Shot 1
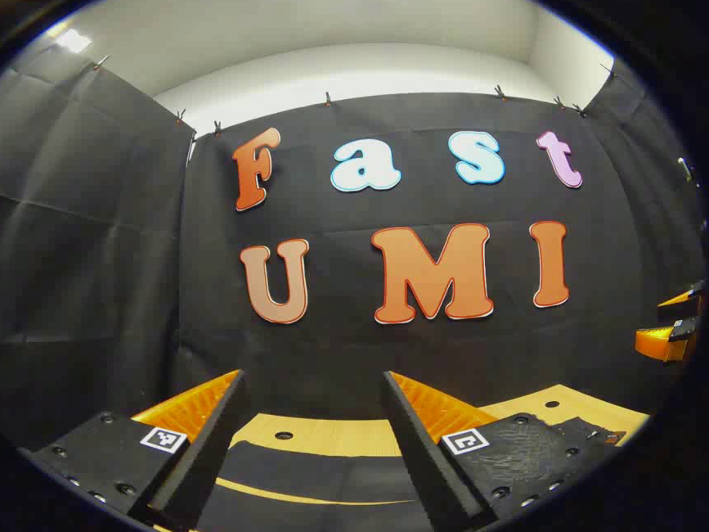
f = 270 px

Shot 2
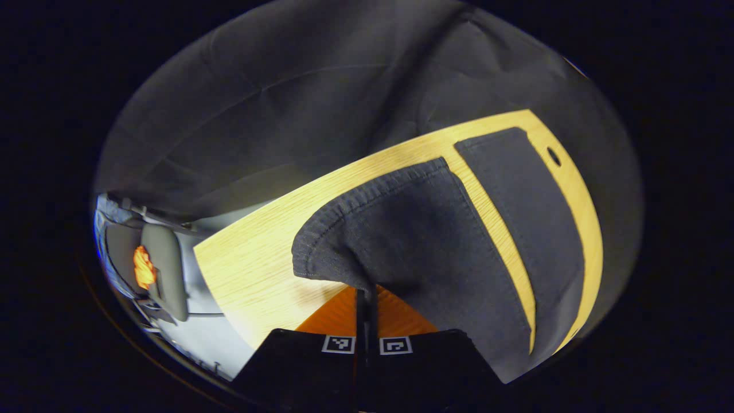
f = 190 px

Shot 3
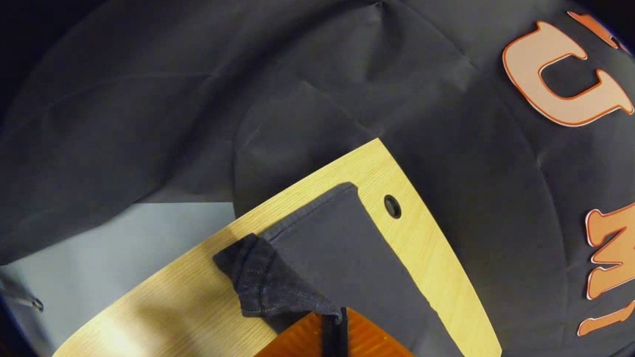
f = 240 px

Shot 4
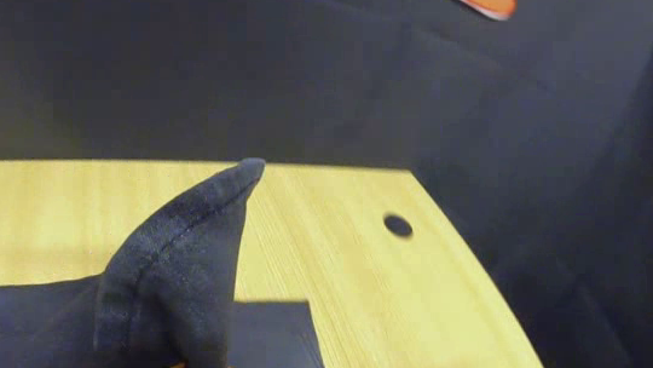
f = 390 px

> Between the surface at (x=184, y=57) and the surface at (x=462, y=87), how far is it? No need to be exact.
38 cm
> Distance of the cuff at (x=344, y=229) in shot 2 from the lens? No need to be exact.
It's 15 cm away.
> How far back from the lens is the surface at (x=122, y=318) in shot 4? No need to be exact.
I'd estimate 13 cm.
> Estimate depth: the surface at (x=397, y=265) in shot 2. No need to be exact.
15 cm.
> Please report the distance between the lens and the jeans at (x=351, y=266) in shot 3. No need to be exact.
About 31 cm.
